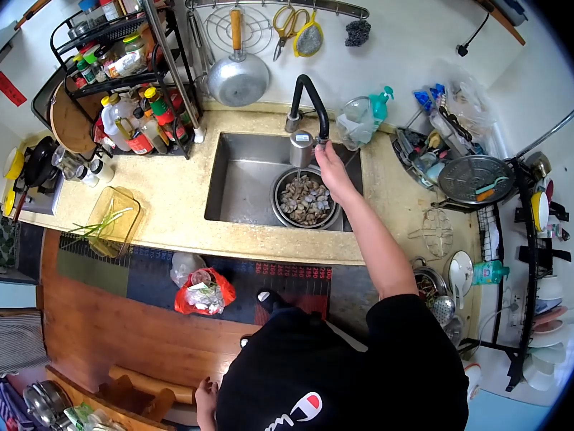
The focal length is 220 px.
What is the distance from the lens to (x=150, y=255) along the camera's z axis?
4.357ft

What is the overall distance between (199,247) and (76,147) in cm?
61.2

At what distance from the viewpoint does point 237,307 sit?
1.349m

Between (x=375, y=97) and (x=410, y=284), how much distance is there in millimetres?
600

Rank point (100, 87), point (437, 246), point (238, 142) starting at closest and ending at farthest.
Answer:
point (100, 87) < point (437, 246) < point (238, 142)

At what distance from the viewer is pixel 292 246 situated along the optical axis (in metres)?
0.710

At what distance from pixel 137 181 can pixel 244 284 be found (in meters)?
0.993

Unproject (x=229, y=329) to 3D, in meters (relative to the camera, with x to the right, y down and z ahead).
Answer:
(-0.365, 0.756, 1.286)

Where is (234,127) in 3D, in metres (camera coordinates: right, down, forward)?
(-0.196, -0.342, 0.792)

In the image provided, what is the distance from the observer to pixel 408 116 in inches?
30.06

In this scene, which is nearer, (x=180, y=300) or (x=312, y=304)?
(x=180, y=300)

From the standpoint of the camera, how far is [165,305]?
1.258 metres

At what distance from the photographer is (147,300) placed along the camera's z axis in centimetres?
123.2

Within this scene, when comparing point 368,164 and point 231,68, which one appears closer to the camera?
point 231,68

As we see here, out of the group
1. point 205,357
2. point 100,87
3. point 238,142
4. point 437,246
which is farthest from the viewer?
point 205,357

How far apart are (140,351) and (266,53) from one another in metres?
1.847

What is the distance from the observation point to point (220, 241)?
677 millimetres

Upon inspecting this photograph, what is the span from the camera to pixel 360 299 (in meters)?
0.935

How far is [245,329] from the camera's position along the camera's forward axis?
1297mm

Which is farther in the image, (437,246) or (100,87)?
(437,246)

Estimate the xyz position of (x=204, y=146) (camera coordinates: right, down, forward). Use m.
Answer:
(-0.302, -0.259, 0.758)

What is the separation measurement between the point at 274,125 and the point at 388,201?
1.740 feet

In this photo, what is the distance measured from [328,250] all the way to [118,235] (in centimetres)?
75.7
